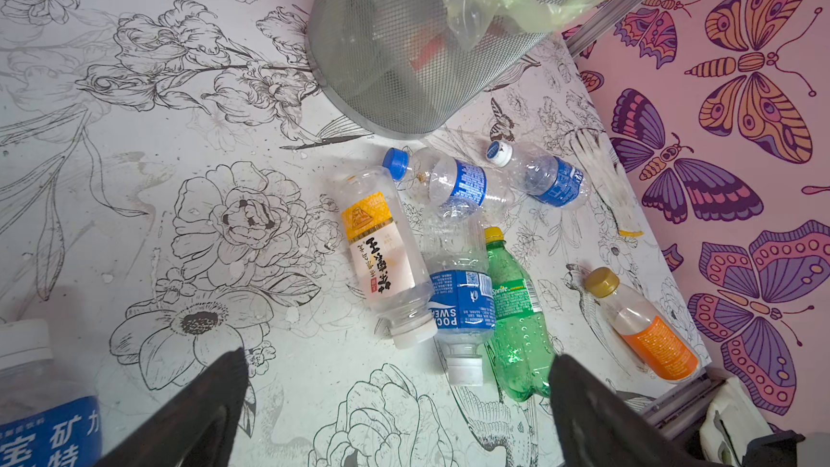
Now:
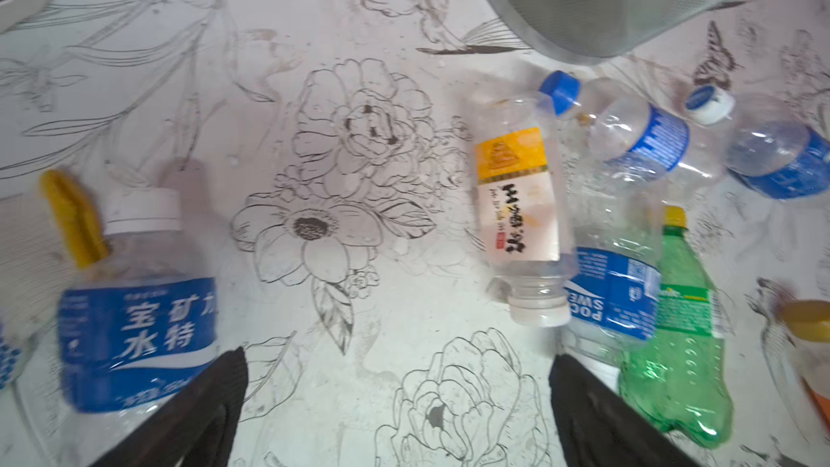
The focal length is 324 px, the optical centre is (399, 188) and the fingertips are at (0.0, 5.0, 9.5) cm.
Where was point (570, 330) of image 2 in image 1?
[443, 342]
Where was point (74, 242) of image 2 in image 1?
out of view
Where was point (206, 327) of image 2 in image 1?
[92, 447]
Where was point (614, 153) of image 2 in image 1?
[444, 198]
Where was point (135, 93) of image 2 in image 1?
out of view
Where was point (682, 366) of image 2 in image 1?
[522, 341]
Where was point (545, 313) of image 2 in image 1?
[417, 332]
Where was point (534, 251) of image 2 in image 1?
[398, 285]
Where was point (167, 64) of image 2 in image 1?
[22, 199]
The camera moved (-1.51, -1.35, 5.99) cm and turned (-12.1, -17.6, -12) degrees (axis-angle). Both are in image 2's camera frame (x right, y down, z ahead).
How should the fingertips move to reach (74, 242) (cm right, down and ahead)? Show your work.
Same point in image 1: out of view, so can't triangulate
Depth ≈ 17.6 cm
Right of the camera ≈ -17.7 cm
Down from the camera ≈ 2.7 cm
From the fingertips = (right, down, depth) - fingertips = (-17.7, 2.7, 17.6) - (0.0, 5.0, 9.5) = (-17.7, -2.3, 8.1) cm
Between the fingers? no
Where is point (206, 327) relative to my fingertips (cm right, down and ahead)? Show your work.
Same point in image 1: (92, 447)
Lens distortion: small, but non-square pixels can throw off triangulation
Depth ≈ 16.1 cm
Right of the camera ≈ -9.6 cm
Down from the camera ≈ 6.5 cm
From the fingertips = (right, down, depth) - fingertips = (-9.6, 6.5, 16.1) - (0.0, 5.0, 9.5) = (-9.6, 1.5, 6.6) cm
Between the fingers? no
